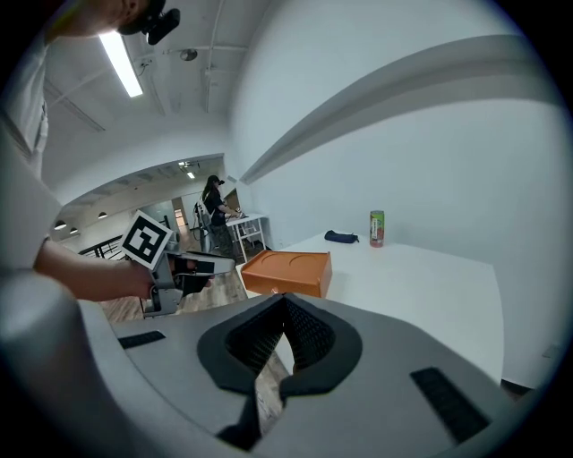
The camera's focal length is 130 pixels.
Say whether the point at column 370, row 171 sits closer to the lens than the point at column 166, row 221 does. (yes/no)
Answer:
Yes.
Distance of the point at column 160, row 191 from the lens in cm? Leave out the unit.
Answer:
330
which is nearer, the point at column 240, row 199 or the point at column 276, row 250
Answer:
point at column 276, row 250
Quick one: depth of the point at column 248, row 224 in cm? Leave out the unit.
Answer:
210
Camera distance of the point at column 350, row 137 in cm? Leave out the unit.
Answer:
66
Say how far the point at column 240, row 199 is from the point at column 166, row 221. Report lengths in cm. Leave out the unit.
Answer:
289
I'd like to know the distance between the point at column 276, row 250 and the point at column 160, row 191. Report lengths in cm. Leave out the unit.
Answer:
417
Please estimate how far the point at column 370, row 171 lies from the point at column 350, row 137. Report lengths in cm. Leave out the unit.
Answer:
24
